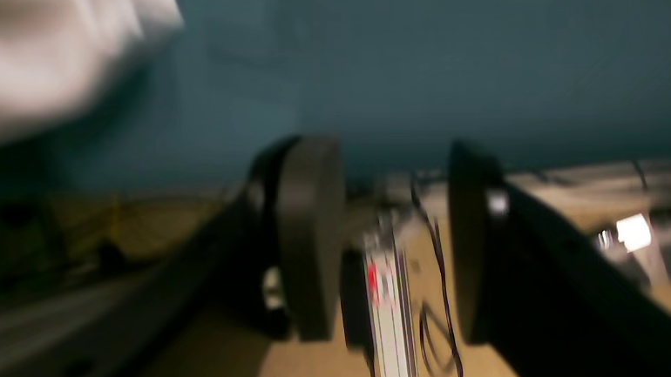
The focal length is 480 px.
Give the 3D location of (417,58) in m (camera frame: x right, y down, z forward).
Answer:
(0.026, -0.040, 0.144)

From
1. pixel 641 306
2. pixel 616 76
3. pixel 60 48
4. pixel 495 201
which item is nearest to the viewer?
pixel 641 306

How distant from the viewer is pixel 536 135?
13.1 centimetres

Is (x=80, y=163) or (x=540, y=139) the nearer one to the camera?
(x=540, y=139)

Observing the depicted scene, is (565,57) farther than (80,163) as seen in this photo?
No

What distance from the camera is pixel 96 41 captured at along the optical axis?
0.575 feet

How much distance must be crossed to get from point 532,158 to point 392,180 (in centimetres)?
4.4

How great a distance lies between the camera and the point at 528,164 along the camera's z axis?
0.436 feet

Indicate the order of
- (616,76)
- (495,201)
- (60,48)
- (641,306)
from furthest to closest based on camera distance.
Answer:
(60,48), (616,76), (495,201), (641,306)

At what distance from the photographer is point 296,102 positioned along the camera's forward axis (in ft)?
0.540

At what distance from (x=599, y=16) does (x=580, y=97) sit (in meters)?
0.021

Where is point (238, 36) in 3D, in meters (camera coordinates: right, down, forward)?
(-0.033, -0.053, 0.172)

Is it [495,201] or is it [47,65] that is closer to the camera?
[495,201]

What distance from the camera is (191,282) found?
2.94 inches

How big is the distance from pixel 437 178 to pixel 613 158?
5.0 cm

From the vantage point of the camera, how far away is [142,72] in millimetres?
192

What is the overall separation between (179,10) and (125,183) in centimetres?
7.1

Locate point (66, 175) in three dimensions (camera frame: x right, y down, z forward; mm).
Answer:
(-112, -5, 215)

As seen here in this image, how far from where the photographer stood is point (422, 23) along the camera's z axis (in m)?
0.143

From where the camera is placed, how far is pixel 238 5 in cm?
17.1

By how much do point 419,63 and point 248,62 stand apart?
6.2 cm

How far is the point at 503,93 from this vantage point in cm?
13.4

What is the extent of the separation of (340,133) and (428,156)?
31mm
